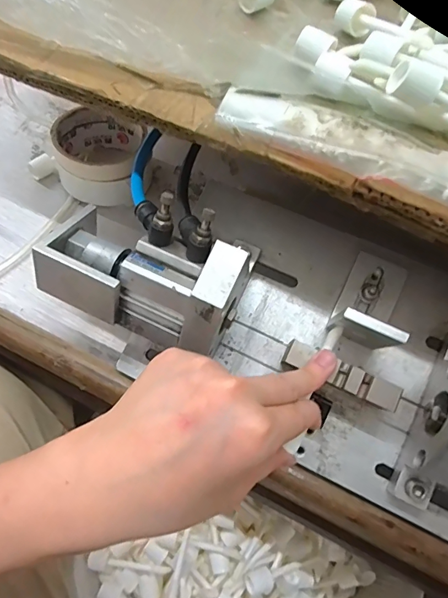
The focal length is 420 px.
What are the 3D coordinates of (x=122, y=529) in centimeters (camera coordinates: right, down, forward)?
(-4.3, 9.7, 17.6)

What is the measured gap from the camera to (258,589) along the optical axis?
383 millimetres

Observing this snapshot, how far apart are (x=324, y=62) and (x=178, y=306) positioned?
162 mm

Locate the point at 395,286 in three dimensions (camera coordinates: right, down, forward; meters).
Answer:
(0.117, -0.009, 0.291)

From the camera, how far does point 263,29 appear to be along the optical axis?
282 mm

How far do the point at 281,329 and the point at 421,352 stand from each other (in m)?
0.094

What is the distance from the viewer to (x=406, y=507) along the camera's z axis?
0.271m

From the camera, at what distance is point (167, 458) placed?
0.579ft

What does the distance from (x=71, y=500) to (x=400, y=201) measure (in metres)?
0.205

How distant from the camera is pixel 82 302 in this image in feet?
0.866

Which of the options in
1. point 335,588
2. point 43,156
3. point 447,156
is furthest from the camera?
point 335,588

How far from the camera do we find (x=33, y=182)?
39.1 cm

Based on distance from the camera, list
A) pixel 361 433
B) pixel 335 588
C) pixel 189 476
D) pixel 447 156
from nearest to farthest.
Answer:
pixel 189 476
pixel 447 156
pixel 361 433
pixel 335 588

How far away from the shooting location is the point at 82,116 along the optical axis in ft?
1.251

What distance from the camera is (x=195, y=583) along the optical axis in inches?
15.88

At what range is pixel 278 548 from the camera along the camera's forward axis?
16.19 inches

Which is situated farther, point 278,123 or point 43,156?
point 43,156

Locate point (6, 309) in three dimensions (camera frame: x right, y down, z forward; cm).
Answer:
(-17.5, 0.8, 32.9)

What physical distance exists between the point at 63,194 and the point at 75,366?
0.177 metres

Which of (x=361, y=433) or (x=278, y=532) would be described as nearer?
(x=361, y=433)

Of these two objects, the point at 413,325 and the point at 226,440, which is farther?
the point at 413,325

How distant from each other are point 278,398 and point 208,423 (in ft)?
0.152

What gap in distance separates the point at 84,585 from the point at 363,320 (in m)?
0.362
